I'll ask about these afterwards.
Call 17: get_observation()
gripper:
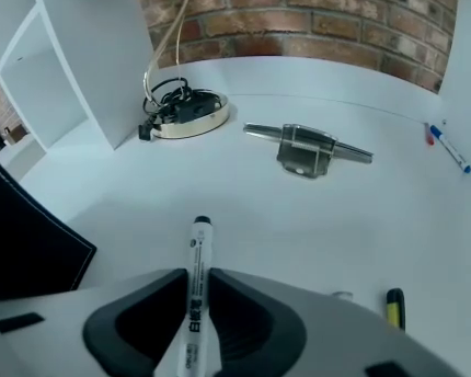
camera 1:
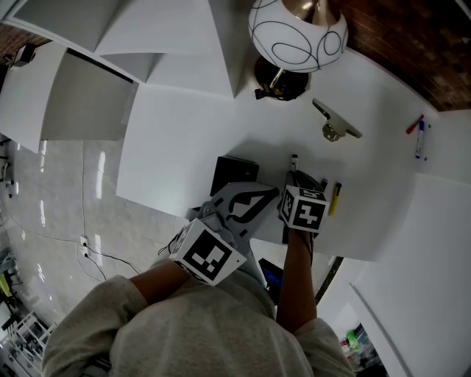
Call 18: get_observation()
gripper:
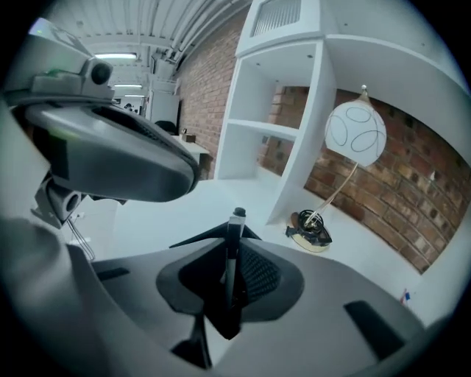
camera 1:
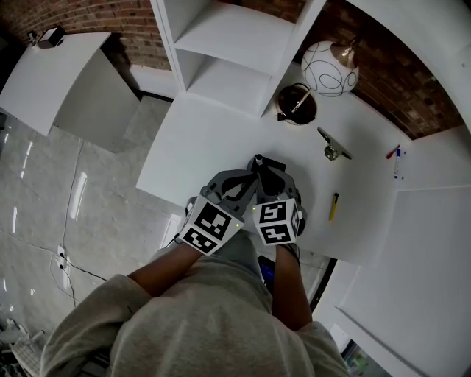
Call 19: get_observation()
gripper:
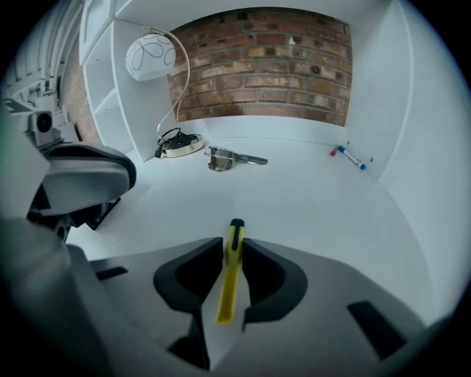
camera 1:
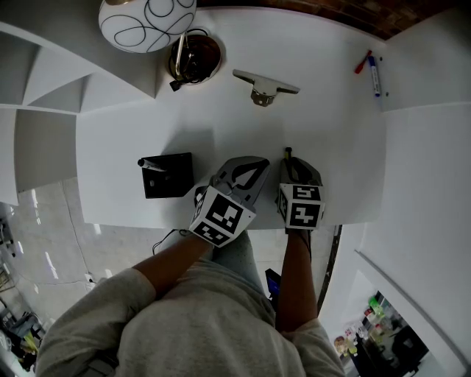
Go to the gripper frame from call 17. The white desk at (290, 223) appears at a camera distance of 14 centimeters.
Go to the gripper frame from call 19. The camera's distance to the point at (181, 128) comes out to 44 centimeters.
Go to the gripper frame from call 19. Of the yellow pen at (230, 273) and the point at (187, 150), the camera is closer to the yellow pen at (230, 273).
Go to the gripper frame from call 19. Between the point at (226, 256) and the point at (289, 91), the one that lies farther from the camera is the point at (289, 91).
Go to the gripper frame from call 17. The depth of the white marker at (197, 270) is 10 centimeters.
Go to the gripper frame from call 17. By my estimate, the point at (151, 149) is 22 centimeters from the camera.
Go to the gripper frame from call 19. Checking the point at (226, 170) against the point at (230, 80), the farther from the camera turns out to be the point at (230, 80).
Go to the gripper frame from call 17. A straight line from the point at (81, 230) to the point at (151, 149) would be 15 centimeters long.
